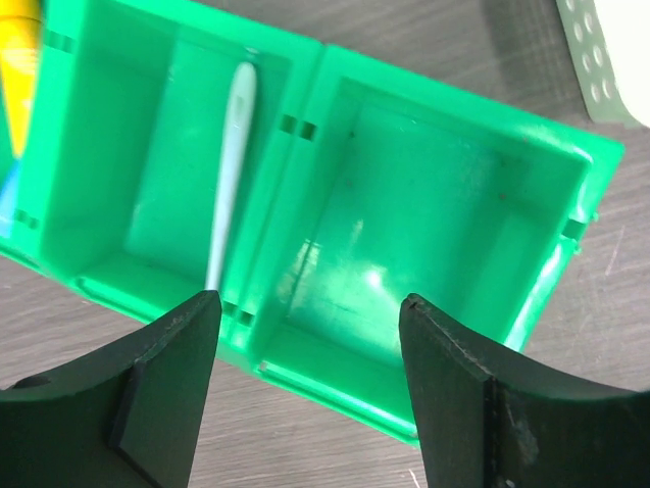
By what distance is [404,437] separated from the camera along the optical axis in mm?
236

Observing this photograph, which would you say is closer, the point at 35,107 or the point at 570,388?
the point at 570,388

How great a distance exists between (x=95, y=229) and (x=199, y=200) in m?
0.063

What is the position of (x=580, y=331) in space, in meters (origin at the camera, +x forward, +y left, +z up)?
(0.251, -0.145, -0.049)

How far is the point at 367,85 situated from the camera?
0.176 metres

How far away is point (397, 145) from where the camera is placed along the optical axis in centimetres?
25.3

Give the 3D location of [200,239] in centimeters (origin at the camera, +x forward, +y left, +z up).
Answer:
(28.7, 8.1, 0.3)

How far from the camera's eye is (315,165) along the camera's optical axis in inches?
7.57

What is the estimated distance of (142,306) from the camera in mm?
251

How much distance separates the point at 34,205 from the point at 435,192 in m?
0.211

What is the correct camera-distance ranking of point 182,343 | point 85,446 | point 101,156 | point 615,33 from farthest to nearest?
1. point 101,156
2. point 615,33
3. point 182,343
4. point 85,446

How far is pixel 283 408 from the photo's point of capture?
0.299 meters

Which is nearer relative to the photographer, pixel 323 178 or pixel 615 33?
pixel 615 33

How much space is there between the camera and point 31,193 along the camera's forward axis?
0.214 metres

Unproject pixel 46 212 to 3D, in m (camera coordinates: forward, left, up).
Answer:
(0.215, 0.139, 0.016)

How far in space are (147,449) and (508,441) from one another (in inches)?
2.65

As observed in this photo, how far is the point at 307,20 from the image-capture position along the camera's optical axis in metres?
0.253

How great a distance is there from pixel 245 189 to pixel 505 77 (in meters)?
0.159

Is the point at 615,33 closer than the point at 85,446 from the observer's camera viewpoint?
No

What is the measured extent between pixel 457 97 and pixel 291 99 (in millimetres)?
66

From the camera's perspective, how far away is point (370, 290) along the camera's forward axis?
0.271m

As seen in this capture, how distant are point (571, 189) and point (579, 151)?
14mm

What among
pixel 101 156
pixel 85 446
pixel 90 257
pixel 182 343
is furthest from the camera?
pixel 90 257
